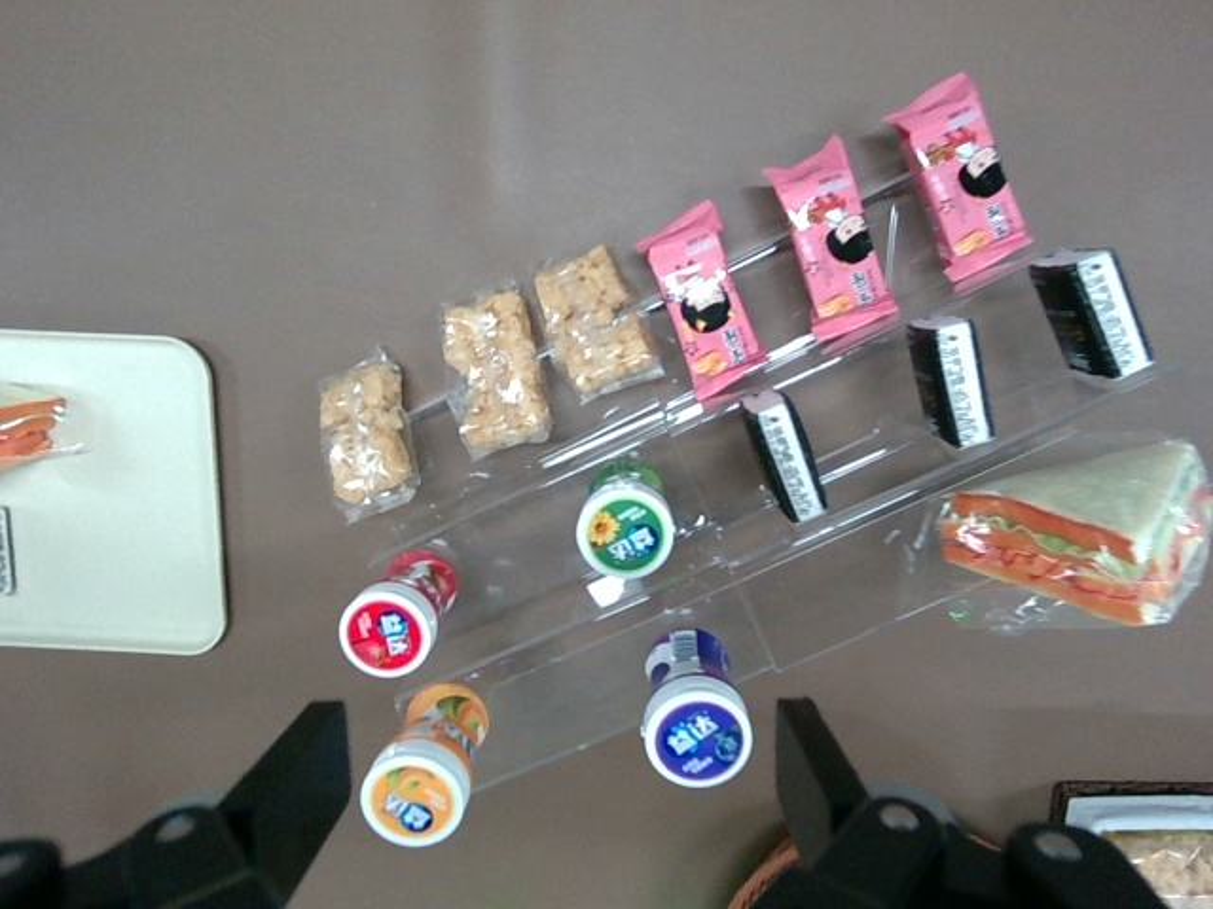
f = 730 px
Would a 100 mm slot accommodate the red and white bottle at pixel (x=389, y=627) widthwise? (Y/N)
Y
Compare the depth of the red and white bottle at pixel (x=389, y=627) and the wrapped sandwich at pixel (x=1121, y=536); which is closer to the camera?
The closer one is the wrapped sandwich.
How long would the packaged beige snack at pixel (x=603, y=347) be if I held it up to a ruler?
About 101 mm, I think.
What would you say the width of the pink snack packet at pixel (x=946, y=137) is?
Best guess: 54 mm.
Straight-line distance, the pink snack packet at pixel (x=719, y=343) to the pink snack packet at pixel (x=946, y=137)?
Roughly 195 mm.
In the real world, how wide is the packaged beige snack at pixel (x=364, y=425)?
62 mm, roughly.
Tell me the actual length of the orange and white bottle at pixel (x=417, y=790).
About 96 mm.
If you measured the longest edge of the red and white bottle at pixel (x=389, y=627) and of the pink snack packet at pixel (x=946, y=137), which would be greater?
The pink snack packet comes out bigger.
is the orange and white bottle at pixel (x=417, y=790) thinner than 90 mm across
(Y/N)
Y
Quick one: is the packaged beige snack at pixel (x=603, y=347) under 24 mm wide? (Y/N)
N
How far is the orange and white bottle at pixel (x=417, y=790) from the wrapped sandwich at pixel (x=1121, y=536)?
My estimate is 363 mm.
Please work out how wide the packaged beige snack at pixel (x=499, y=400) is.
64 mm wide.
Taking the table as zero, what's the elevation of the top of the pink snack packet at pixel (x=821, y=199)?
It reaches 68 mm.
